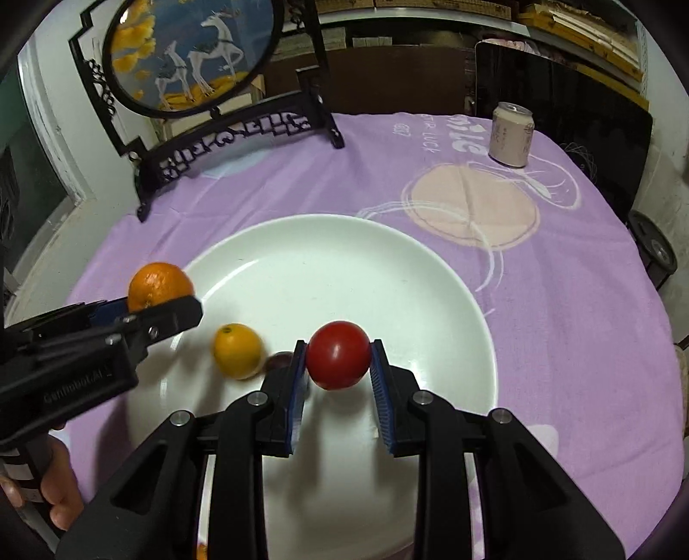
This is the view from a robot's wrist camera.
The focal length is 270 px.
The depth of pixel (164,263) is 13 cm.
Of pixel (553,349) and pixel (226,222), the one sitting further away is pixel (226,222).
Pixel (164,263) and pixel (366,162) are 30 cm apart.
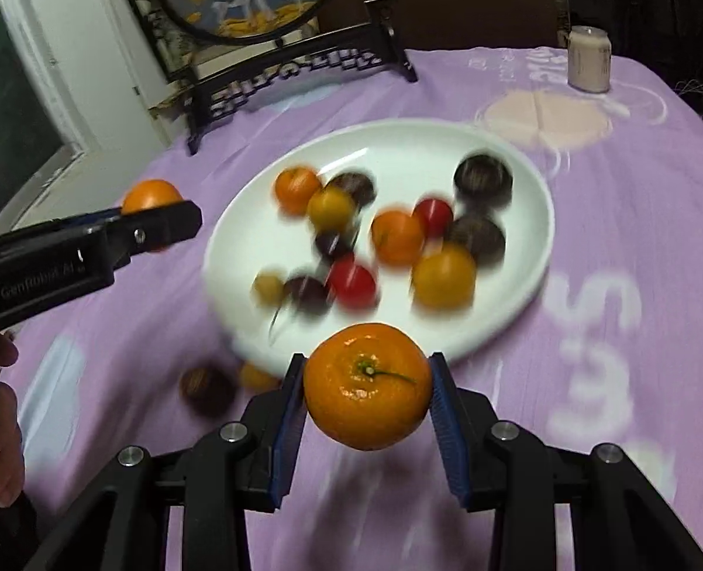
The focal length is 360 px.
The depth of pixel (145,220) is 13 cm.
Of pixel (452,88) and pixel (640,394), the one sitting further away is pixel (452,88).
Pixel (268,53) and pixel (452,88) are 30 cm apart.
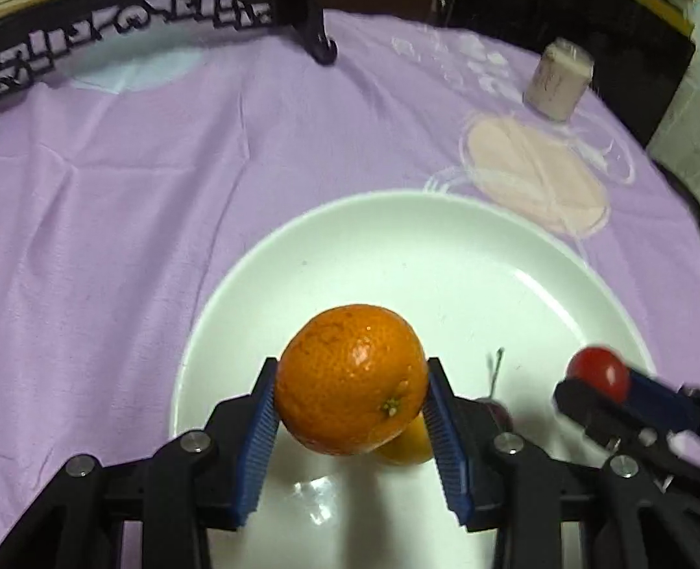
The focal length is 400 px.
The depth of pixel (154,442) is 15 cm.
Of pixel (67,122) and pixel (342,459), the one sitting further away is pixel (67,122).
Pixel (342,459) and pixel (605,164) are 41 cm apart.
